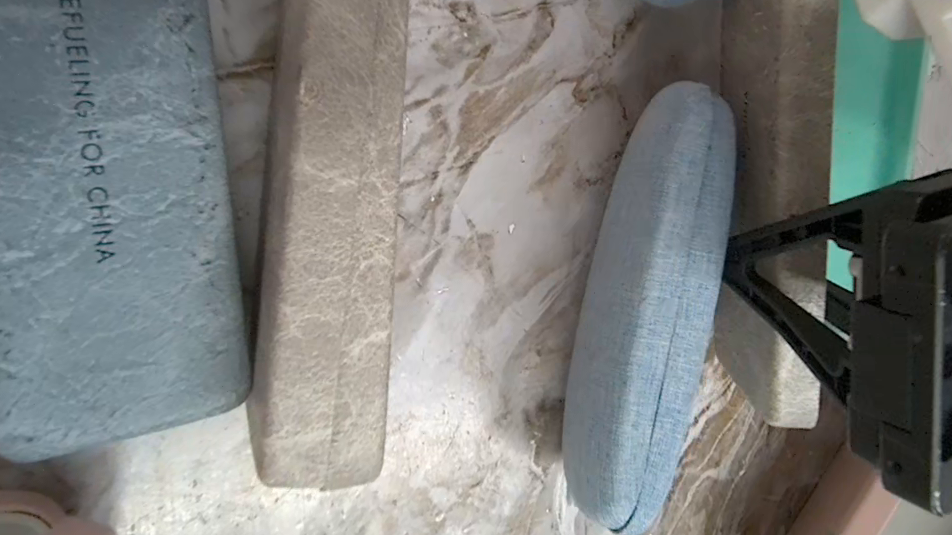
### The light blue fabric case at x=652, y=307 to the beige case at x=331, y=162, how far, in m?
0.121m

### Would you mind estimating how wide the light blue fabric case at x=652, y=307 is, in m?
0.046m

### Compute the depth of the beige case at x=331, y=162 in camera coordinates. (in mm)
168mm

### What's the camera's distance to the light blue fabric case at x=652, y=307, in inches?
9.0in

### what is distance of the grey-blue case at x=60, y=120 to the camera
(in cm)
16.9cm

